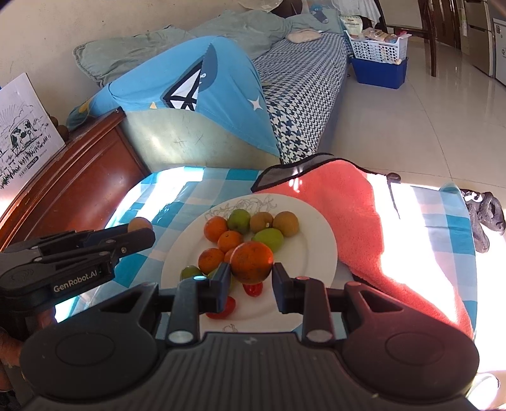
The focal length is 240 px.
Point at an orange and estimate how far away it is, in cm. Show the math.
Location: (252, 260)
Edge pixels: (249, 284), (254, 241)
Span in the image = sqrt((254 - 249)**2 + (284 - 241)**2) = 43 px
Physical span ~ 2.6 cm
Depth = focal length * physical span / span in the image = 240 * 2.6 / 43 = 14.5 cm
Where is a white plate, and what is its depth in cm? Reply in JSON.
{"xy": [310, 253], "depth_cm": 23.8}
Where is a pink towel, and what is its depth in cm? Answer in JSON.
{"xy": [376, 248], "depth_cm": 19.4}
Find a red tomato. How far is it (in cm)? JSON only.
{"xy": [252, 293], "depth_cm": 21.9}
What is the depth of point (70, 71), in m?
0.496
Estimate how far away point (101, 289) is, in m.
0.299
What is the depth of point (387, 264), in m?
0.185
